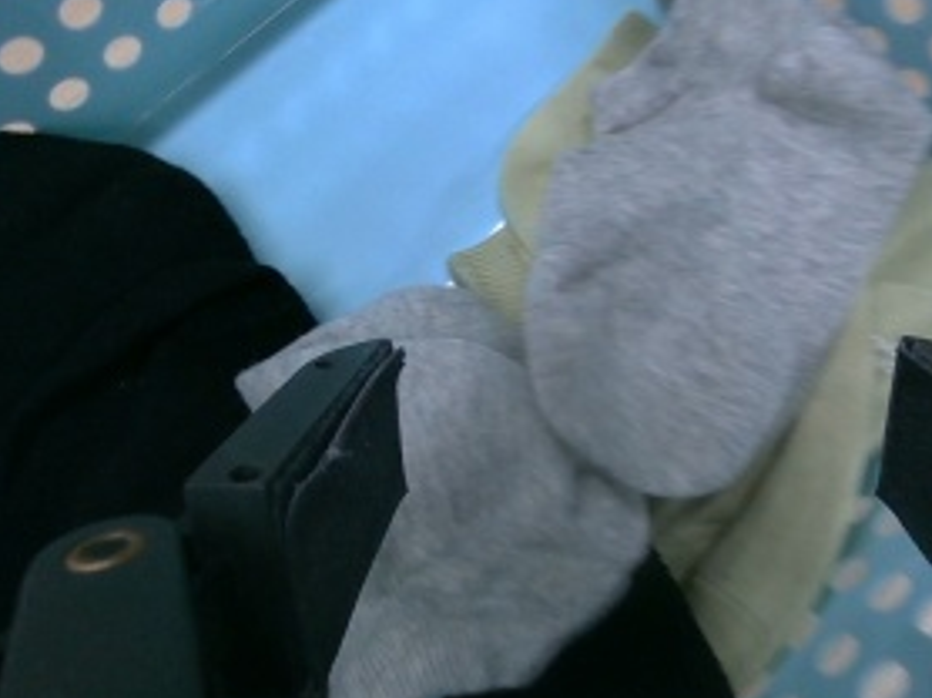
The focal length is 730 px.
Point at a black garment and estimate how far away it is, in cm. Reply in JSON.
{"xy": [115, 310], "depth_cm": 15.6}
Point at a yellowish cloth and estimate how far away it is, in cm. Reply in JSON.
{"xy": [749, 538], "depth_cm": 16.2}
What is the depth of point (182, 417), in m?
0.155
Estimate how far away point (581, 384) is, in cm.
14.3
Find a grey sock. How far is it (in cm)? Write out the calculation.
Location: (722, 203)
Edge pixels: (565, 158), (852, 298)
Size in pixels = sqrt((852 - 565)^2 + (298 - 158)^2) = 319 px
Real size ≈ 7.3 cm
Depth = focal length * real size / size in pixels = 730 * 7.3 / 319 = 16.7 cm
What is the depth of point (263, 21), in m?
0.186
